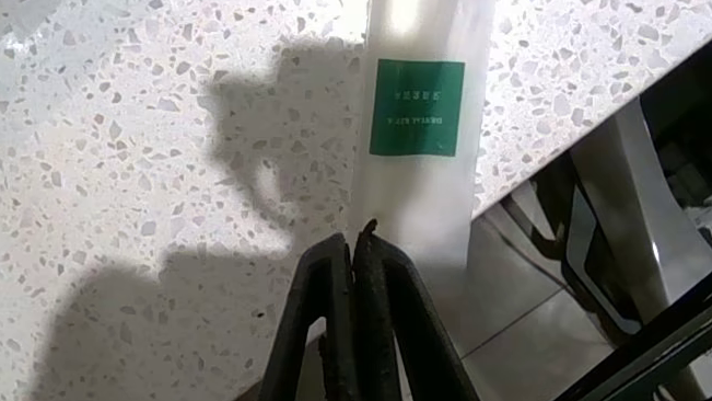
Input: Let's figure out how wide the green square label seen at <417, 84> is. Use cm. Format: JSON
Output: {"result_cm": 2.6}
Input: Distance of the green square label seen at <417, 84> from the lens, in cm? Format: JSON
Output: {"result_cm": 21.0}
